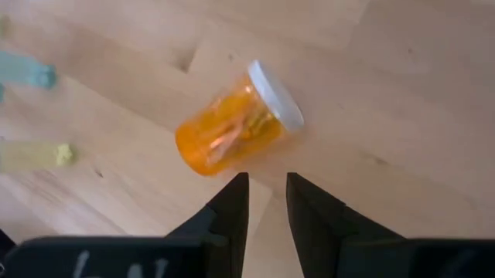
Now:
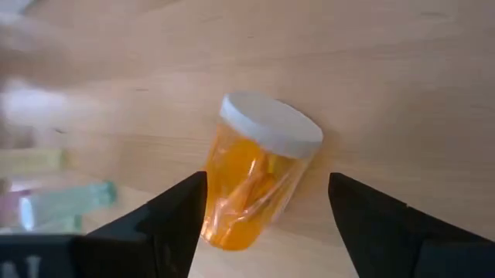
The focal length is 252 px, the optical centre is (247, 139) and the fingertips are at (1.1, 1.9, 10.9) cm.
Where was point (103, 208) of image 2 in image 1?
[38, 87]
